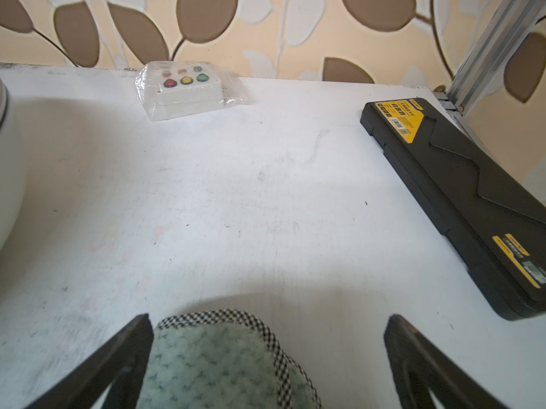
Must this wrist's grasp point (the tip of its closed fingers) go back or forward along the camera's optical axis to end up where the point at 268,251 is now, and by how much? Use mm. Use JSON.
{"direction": "forward", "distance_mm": 96}

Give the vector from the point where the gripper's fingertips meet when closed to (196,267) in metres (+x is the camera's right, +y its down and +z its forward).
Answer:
(-0.059, -0.003, 0.084)

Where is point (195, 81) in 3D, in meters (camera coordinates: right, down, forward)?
(-0.100, -0.148, 0.291)

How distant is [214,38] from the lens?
36.5 cm

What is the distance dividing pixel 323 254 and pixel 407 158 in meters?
0.136

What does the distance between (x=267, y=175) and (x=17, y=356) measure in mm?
219

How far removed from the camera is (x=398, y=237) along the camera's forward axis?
0.679 feet

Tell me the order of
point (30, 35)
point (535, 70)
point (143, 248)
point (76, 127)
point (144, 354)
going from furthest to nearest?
point (30, 35), point (535, 70), point (76, 127), point (143, 248), point (144, 354)

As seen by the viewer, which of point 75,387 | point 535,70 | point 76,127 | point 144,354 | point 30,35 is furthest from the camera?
point 30,35

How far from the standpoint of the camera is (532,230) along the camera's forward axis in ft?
0.624

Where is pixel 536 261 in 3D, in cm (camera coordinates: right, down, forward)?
(19.4, 3.9, 17.4)

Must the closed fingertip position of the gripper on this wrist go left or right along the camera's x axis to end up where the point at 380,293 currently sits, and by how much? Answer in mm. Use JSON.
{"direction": "right", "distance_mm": 83}

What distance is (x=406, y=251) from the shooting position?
0.654ft

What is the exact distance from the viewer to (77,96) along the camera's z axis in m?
0.319

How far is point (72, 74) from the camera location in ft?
1.179

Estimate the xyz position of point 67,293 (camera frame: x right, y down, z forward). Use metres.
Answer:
(-0.149, 0.060, 0.162)

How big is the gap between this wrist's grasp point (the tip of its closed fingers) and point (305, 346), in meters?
0.072

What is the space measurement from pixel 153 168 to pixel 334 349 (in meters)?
0.227

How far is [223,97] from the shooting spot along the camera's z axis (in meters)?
0.318

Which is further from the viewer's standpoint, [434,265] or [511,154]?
[511,154]

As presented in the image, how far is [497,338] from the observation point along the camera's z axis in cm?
16.3

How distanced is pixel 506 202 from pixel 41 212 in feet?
1.361

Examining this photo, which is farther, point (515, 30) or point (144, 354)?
point (515, 30)

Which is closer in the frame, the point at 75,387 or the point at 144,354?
the point at 75,387

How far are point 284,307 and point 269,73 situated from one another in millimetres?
371

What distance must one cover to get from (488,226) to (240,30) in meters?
0.395

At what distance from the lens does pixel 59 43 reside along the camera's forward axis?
354 mm
